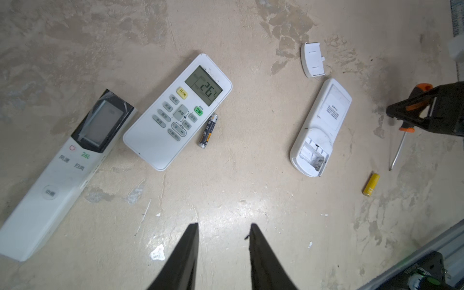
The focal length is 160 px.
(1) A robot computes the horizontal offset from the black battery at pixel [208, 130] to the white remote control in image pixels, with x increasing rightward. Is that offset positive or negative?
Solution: positive
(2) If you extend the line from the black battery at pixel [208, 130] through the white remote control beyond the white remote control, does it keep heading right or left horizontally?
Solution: right
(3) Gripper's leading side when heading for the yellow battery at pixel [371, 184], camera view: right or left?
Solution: right
